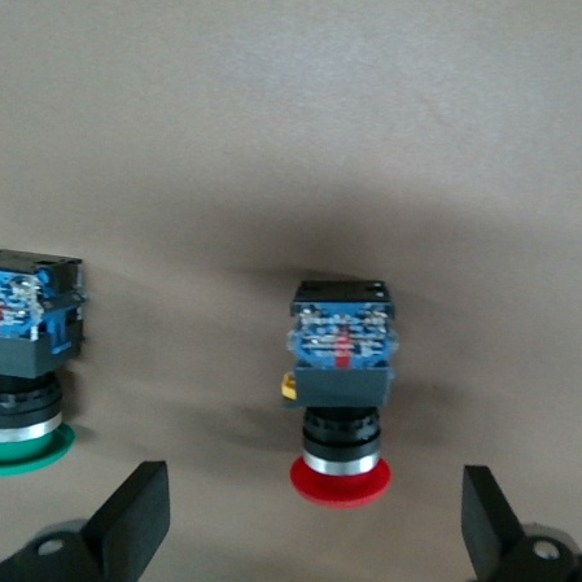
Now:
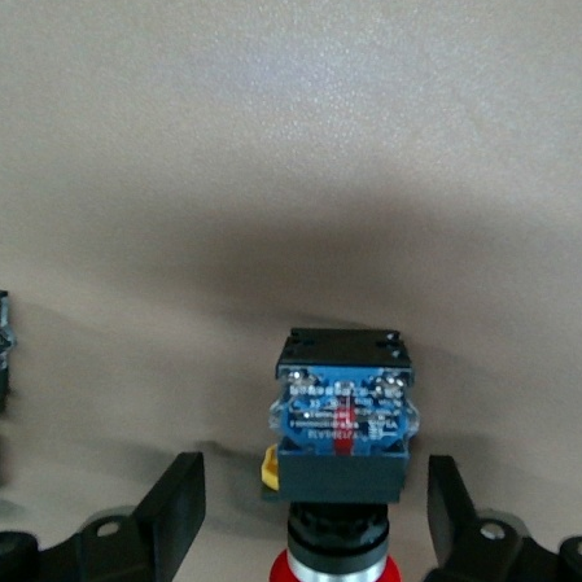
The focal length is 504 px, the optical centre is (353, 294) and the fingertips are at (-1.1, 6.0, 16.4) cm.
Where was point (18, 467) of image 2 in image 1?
[91, 398]
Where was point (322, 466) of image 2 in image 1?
[327, 378]
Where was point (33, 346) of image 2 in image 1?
[101, 302]
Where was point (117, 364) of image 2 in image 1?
[167, 315]
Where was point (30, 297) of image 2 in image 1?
[99, 264]
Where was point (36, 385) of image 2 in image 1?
[104, 333]
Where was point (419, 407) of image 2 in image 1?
[399, 334]
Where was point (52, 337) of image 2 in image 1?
[116, 295]
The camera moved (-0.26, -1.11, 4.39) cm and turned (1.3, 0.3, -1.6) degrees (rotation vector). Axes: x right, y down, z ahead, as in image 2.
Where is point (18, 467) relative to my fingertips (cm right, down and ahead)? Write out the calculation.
Match in image 1: (91, 398)
Lens distortion: small
Corrected for the turn = (91, 398) rotated by (-1.3, -0.3, 1.6) degrees = (83, 403)
Shift in x = 83 - 18 = 65 px
Pixels from centre = 83 - 353 = -270 px
Depth = (focal length · move right - pixels from centre · move ahead) / shift = (504 · (-0.26) - (-270) · 4.39) / 65 = (-131.04 - (-1185.3)) / 65 = 1054.26 / 65 = 16.2 cm
Right of the camera ≈ -10.9 cm
Down from the camera ≈ 5.7 cm
From the fingertips = (right, down, depth) - fingertips = (-10.9, 5.7, 16.2) - (-1.1, 6.0, 16.4) = (-9.8, -0.3, -0.2) cm
Is that point where the fingertips would close? no
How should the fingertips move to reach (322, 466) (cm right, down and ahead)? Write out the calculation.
Match in image 1: (327, 378)
Lens distortion: small
Corrected for the turn = (327, 378) rotated by (-1.3, -0.3, 1.6) degrees = (322, 389)
Shift in y = 389 - 466 = -77 px
Pixels from centre = 389 - 294 = 95 px
Depth = (focal length · move down - pixels from centre · move ahead) / shift = (504 · (-1.11) - 95 · 4.39) / (-77) = (-559.44 - 417.05) / (-77) = -976.49 / (-77) = 12.7 cm
Right of the camera = (x - centre x) · depth / focal length = (322 - 353) · 12.7 / 504 = -0.8 cm
Down from the camera = (y - centre y) · depth / focal length = (466 - 294) · 12.7 / 504 = 4.3 cm
From the fingertips = (right, down, depth) - fingertips = (-0.8, 4.3, 12.7) - (-1.1, 6.0, 16.4) = (0.3, -1.7, -3.7) cm
Is that point where the fingertips would close? no
